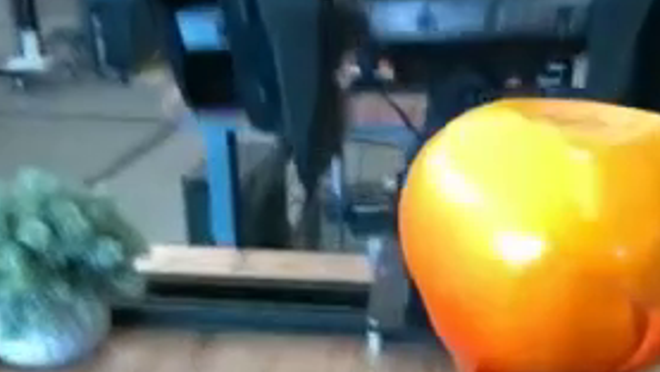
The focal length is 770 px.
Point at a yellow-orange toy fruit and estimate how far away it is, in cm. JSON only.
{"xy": [565, 201], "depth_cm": 7.8}
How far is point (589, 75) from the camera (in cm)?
18.6
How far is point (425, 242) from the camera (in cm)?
8.7
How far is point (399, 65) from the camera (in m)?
0.23
